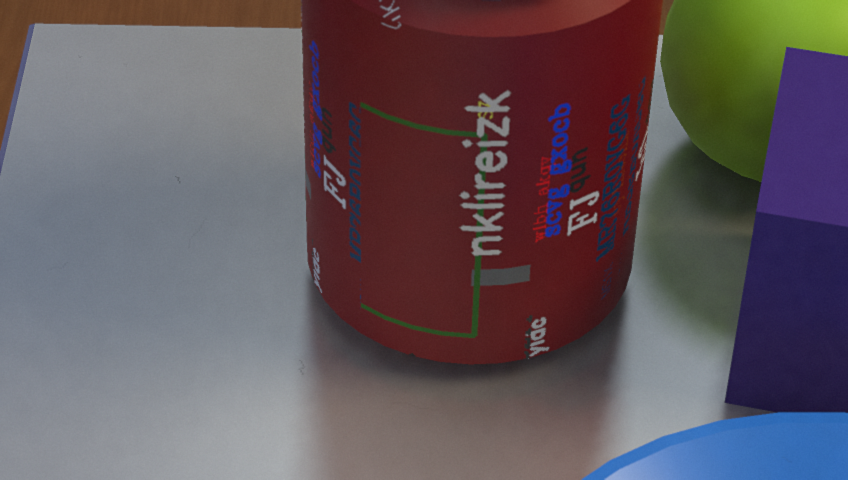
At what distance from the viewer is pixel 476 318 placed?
469 millimetres

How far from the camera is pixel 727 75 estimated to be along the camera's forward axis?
50.1 centimetres

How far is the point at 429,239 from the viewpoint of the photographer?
0.455m

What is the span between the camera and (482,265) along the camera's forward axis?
45.8 centimetres

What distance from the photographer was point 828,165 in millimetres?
452

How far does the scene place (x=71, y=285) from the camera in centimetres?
50.3

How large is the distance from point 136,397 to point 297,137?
0.316ft

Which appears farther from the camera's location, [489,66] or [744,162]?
[744,162]

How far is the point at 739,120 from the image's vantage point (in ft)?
1.652

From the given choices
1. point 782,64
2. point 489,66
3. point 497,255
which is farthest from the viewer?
point 782,64

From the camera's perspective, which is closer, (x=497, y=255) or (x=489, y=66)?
(x=489, y=66)

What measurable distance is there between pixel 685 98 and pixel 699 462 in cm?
10.8

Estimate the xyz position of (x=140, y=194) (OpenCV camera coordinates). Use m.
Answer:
(-0.070, -0.011, 0.528)

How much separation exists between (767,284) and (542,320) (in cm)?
5.1

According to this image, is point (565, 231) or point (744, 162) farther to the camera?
point (744, 162)

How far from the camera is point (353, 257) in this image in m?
0.471

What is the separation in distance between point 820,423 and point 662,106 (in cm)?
13.5

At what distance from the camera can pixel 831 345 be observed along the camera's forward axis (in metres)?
0.461

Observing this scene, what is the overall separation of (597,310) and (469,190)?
2.24 inches

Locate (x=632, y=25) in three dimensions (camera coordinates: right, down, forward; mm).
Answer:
(42, -43, 432)

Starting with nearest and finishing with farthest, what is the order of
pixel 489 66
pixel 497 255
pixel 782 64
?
pixel 489 66, pixel 497 255, pixel 782 64

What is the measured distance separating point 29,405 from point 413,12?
13.0 cm

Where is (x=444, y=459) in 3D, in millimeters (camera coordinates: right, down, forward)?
(4, 48, 466)
